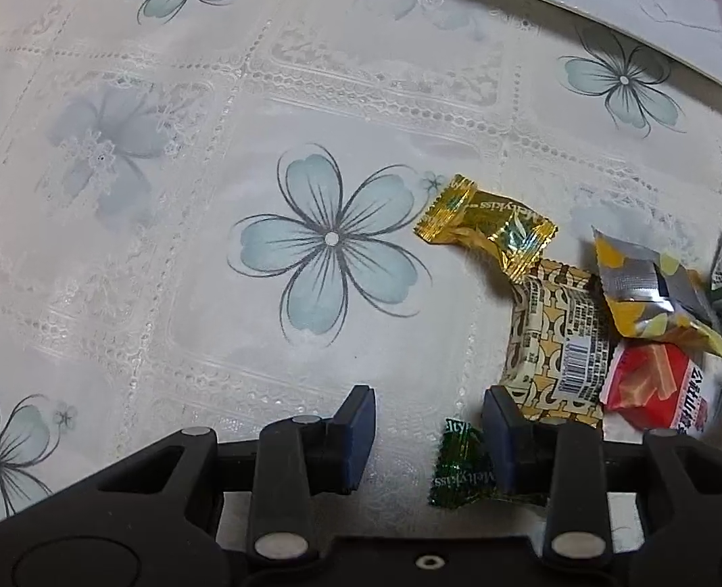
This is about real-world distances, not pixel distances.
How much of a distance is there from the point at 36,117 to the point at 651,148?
0.321 meters

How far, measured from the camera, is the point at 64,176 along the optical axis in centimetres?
20.3

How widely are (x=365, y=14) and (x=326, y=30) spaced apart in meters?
0.022

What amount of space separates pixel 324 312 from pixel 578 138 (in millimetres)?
146

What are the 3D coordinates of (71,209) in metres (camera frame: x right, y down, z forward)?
(-0.133, -0.036, 0.200)

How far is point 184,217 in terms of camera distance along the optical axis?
202 millimetres

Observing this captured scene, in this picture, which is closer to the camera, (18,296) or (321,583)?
(321,583)

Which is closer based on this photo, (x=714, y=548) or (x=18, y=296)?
(x=714, y=548)

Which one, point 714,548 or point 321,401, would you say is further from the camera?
point 321,401

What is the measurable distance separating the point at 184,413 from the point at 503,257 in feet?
0.449

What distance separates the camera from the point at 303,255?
0.660 feet

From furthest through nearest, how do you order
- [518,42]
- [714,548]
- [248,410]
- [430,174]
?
1. [518,42]
2. [430,174]
3. [248,410]
4. [714,548]

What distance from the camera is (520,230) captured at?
0.184 metres

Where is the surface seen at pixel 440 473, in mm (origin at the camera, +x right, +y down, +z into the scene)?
(28, 67, 177)

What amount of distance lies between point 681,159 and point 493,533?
0.689ft

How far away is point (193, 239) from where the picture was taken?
0.657 ft

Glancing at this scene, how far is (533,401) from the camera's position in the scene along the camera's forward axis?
176 mm

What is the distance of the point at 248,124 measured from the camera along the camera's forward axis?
0.213m

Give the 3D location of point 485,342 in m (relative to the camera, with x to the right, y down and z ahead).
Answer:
(0.049, 0.020, 0.196)

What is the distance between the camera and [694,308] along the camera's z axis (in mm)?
180

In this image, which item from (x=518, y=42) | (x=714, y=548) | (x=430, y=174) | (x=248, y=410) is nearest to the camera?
(x=714, y=548)

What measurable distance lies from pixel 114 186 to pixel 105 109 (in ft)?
0.145

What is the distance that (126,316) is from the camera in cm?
19.2
